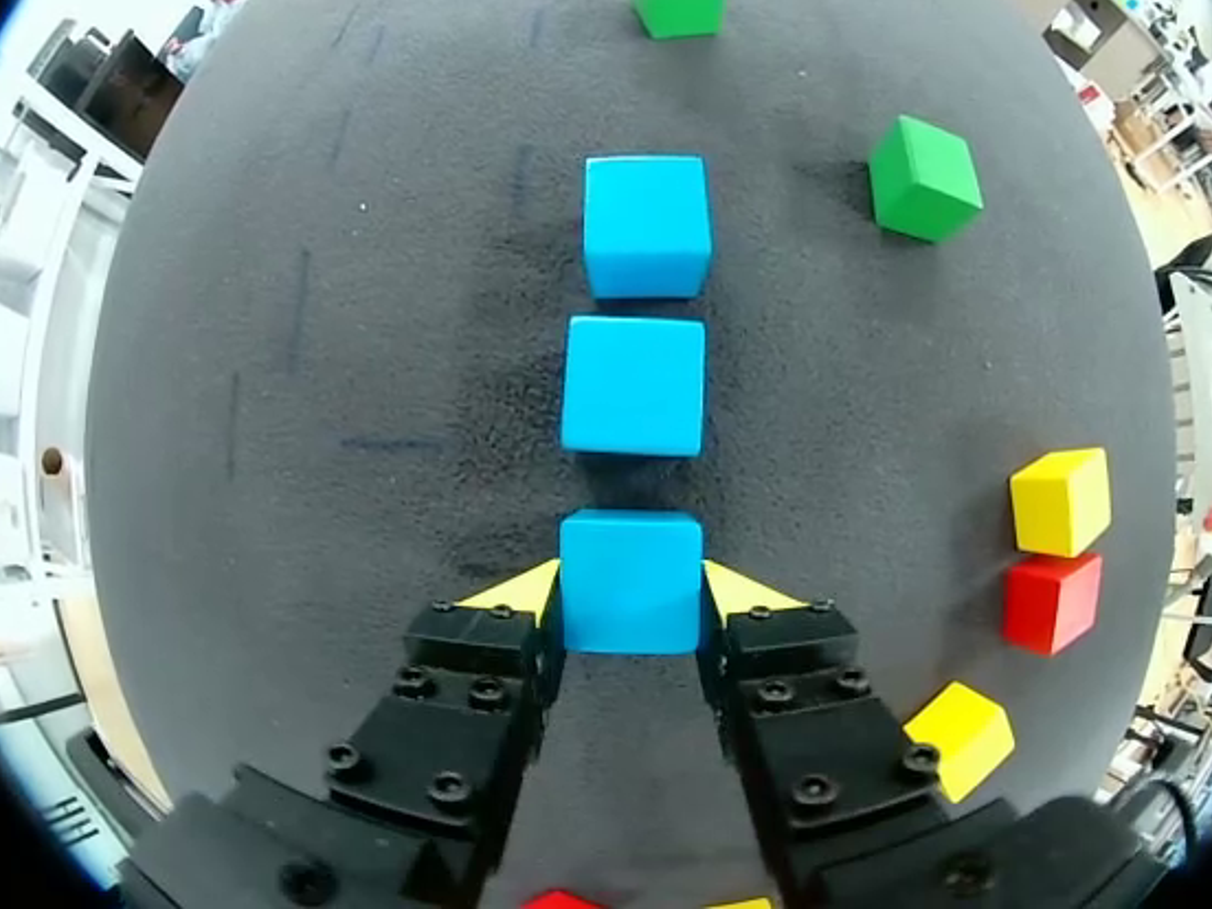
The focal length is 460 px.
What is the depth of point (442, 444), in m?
0.13
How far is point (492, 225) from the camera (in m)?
0.14
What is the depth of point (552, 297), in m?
0.13
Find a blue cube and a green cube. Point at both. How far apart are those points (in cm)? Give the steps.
Blue cube: at (644, 200), depth ≈ 10.7 cm
Green cube: at (927, 196), depth ≈ 11.4 cm
Offset in the image plane ≈ 9.1 cm
Depth offset = 11.4 - 10.7 = 0.7 cm
Total distance = √(offset in the image plane² + depth offset²) = √(9.1² + 0.7²) = 9.1 cm
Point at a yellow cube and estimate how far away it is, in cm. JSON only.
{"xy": [947, 727], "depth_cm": 9.6}
